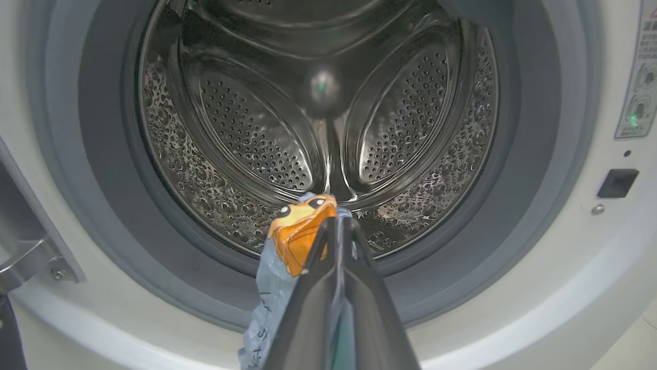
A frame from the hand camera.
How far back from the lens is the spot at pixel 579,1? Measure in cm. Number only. 11.7
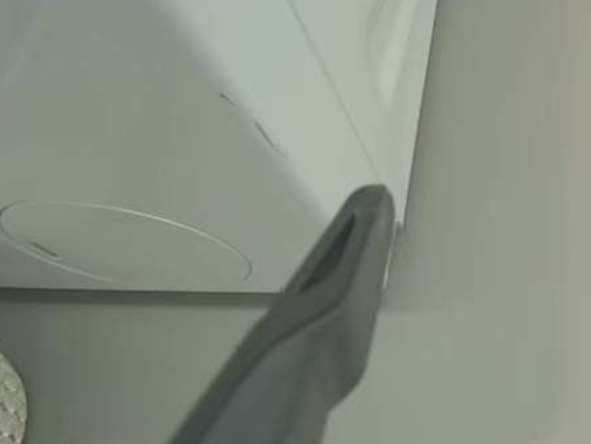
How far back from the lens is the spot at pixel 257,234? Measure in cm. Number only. 30.2
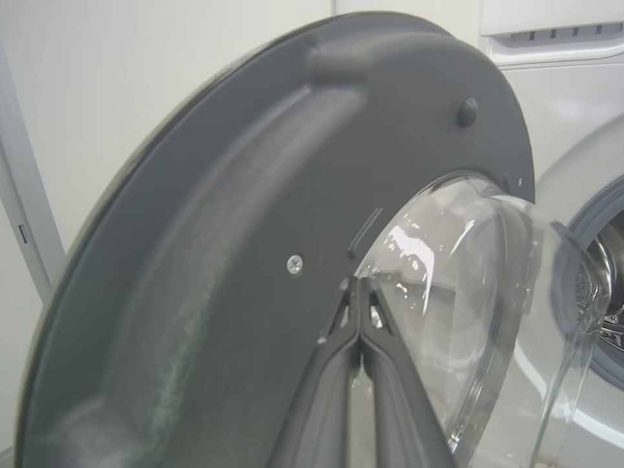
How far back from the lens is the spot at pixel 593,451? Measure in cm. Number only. 36.5
